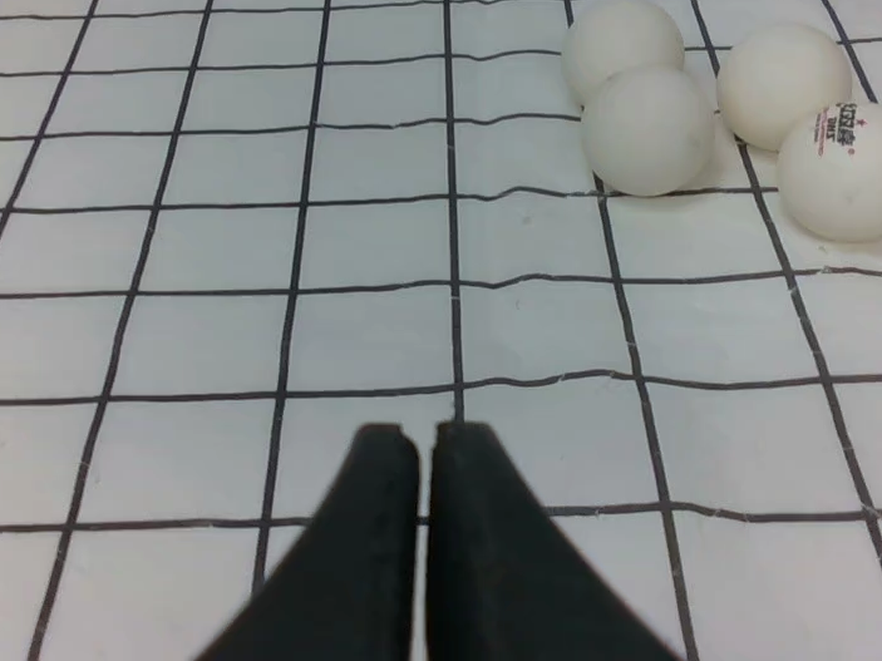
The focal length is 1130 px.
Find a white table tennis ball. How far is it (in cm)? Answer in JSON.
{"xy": [853, 161], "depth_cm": 31.4}
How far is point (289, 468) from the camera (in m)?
0.283
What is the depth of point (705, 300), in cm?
32.3
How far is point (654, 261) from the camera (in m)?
0.334
